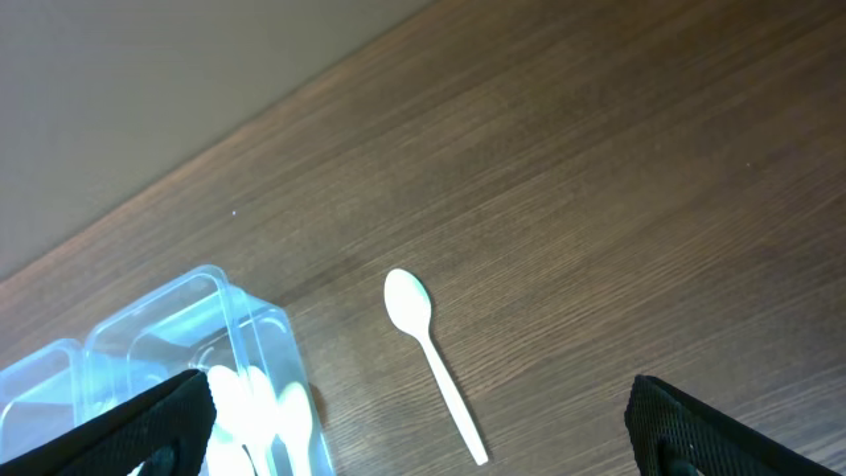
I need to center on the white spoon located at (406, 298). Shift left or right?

left

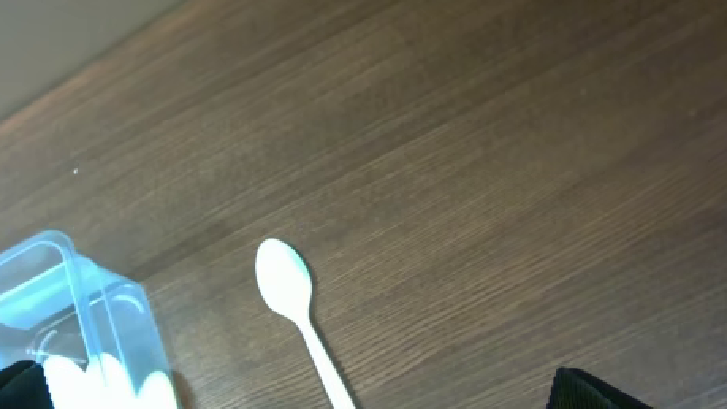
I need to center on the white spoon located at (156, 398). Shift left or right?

left

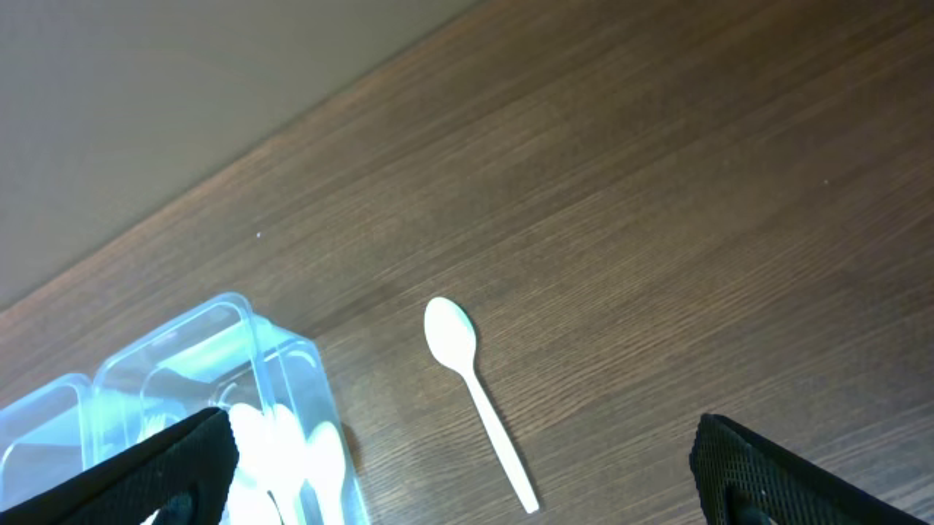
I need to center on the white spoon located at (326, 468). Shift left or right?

left

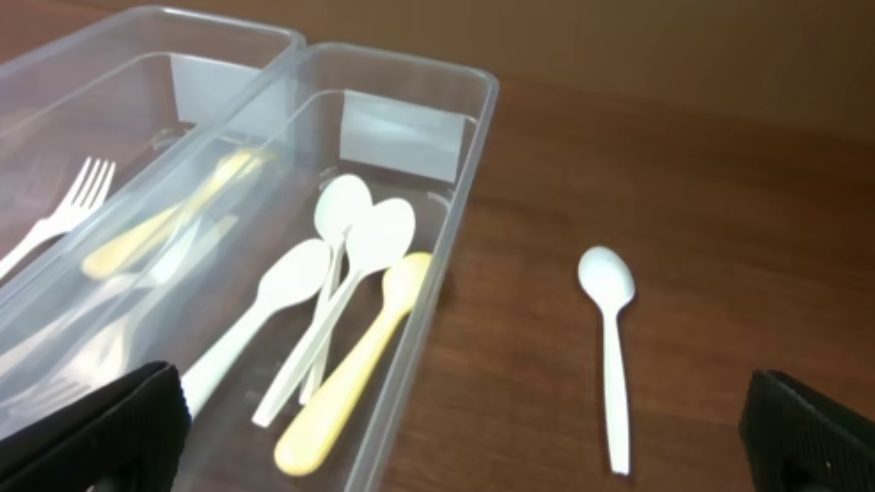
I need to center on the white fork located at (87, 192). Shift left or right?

left

